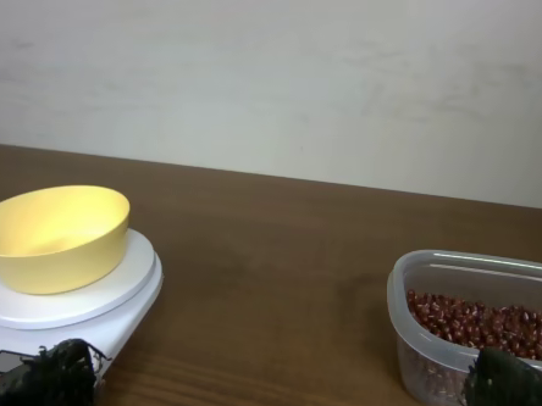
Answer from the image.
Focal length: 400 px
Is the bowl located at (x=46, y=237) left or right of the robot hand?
left
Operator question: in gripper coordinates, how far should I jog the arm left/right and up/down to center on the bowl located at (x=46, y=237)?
225mm to the left, 97mm down
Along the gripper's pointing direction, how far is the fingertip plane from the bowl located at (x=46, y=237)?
roughly 254mm
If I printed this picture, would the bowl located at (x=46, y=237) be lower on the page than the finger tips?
no
